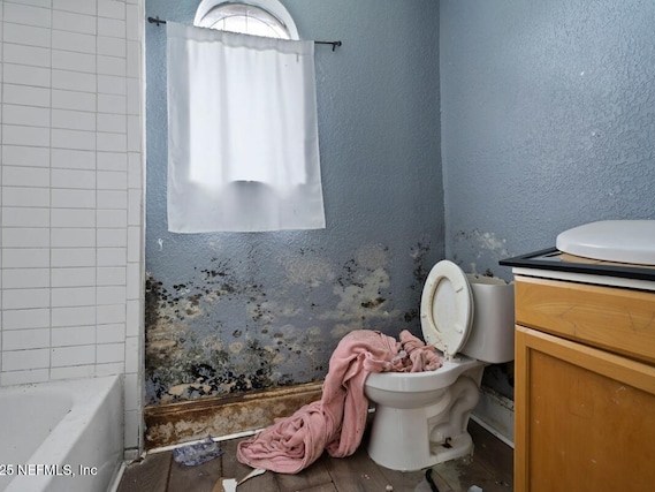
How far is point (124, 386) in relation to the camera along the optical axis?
4.76 ft

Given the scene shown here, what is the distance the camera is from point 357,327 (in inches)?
71.1

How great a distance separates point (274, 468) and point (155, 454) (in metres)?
0.54

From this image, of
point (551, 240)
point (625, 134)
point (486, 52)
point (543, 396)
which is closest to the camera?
point (543, 396)

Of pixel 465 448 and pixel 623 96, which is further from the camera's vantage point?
pixel 465 448

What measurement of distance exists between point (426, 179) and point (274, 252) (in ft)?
3.03

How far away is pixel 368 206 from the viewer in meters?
1.83

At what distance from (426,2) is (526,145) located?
1099 millimetres

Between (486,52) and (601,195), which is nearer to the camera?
(601,195)

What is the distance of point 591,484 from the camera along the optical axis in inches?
28.4

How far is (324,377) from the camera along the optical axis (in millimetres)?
1756

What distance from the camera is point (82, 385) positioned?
4.38 ft

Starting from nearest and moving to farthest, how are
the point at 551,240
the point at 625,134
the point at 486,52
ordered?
the point at 625,134 → the point at 551,240 → the point at 486,52

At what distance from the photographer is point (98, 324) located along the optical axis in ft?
4.65

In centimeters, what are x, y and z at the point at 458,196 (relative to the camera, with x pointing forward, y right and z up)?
(184, 70, 26)

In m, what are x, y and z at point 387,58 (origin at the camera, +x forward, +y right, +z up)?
(1.86, 0.32, 1.00)

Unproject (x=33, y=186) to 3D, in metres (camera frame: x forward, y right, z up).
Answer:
(1.35, -1.10, 0.22)

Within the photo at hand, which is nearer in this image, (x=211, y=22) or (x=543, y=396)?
(x=543, y=396)

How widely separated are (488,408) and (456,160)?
1.24 metres

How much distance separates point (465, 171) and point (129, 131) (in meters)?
1.55

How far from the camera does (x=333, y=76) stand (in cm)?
177

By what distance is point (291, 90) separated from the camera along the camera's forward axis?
5.44 feet

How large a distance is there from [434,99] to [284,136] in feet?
2.96
